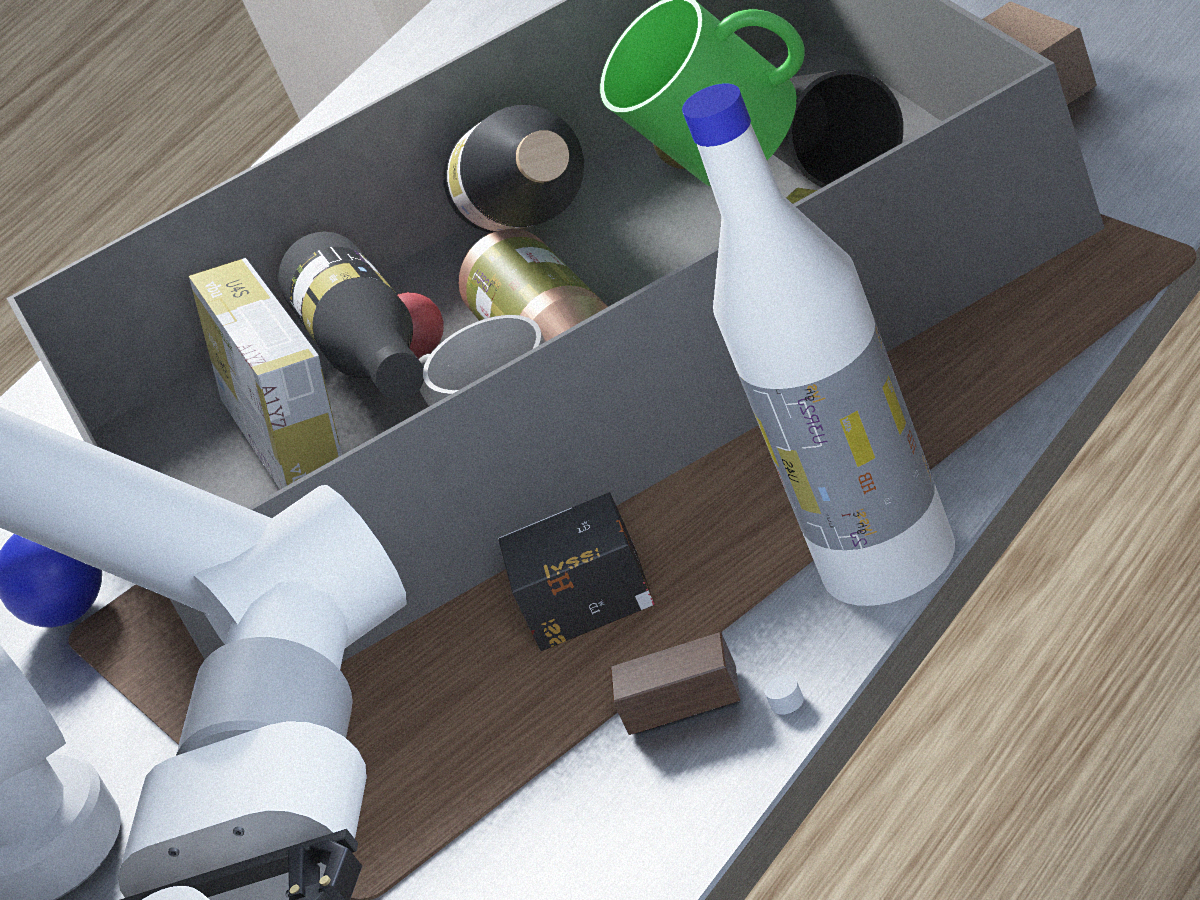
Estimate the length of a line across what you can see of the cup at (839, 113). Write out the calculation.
Actual span ≈ 8.1 cm
Opposite edges: (777, 149), (887, 87)
Span in the image = √((887 - 777)² + (149 - 87)²) = 126 px
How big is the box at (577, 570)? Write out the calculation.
Actual span ≈ 7.2 cm
Opposite edges: (515, 596), (634, 547)
Span in the image = √((634 - 515)² + (596 - 547)²) = 129 px
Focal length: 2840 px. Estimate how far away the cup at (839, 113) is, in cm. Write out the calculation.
Distance from the camera = focal length · actual span / span in the image = 2840 · 8.1 / 126 = 182.6 cm
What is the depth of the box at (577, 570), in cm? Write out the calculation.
Distance from the camera = focal length · actual span / span in the image = 2840 · 7.2 / 129 = 158.5 cm
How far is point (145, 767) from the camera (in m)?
1.65
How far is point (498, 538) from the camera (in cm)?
162.1
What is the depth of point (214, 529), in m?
1.38
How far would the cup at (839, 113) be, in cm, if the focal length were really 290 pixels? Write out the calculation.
Distance from the camera = focal length · actual span / span in the image = 290 · 8.1 / 126 = 18.6 cm
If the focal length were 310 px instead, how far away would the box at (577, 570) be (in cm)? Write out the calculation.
Distance from the camera = focal length · actual span / span in the image = 310 · 7.2 / 129 = 17.3 cm
